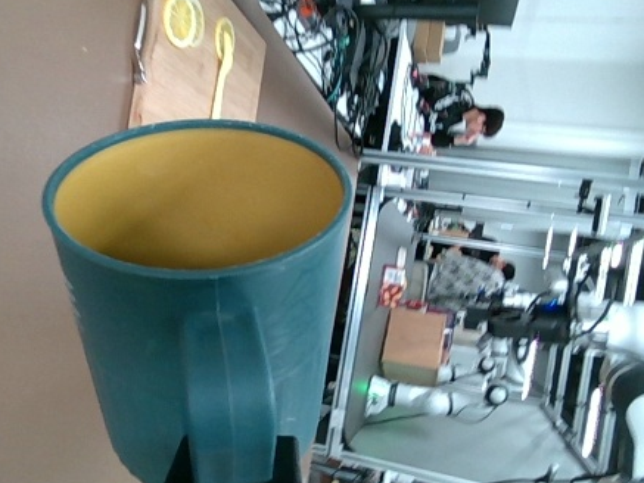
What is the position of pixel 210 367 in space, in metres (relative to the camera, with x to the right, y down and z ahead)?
(-0.023, 0.025, 0.113)

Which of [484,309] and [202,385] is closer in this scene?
[202,385]

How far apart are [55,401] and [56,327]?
0.260 feet

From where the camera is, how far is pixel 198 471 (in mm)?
118

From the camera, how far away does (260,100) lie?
3.199 feet

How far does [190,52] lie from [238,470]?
0.663 meters

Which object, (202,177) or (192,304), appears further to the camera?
(202,177)

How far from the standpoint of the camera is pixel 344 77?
146.6 cm

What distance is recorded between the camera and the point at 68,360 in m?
0.571

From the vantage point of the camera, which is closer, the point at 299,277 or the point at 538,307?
the point at 299,277

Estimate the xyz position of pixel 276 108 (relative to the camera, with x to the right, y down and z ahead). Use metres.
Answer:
(-0.086, -0.247, 1.062)

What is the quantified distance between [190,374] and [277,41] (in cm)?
99.0

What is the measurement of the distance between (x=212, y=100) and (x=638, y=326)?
72.4 centimetres

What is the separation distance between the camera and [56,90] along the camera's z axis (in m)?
0.504

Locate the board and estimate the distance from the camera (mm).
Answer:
[198,56], 719 mm

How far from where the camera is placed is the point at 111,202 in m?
0.163

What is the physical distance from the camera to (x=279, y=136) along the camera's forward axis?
17.4 cm

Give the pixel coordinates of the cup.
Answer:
[198,262]

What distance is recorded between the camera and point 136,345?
0.129 meters
